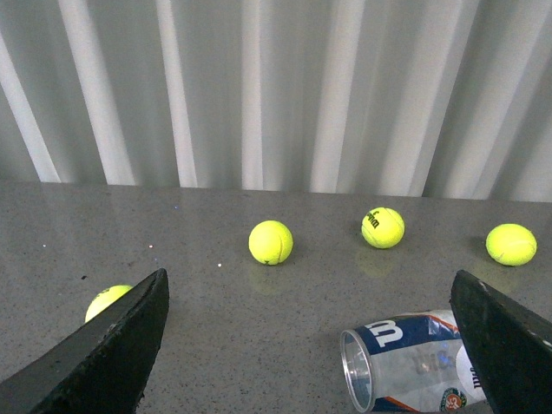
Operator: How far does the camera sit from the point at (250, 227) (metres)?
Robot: 0.627 m
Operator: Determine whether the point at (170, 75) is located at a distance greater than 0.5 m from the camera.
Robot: Yes
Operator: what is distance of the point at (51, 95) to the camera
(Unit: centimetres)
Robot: 66.6 cm
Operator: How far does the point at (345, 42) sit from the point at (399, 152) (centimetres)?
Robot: 24.5 cm
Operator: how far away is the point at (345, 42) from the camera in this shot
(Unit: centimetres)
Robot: 59.4 cm
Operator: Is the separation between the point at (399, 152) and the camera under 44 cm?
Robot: No
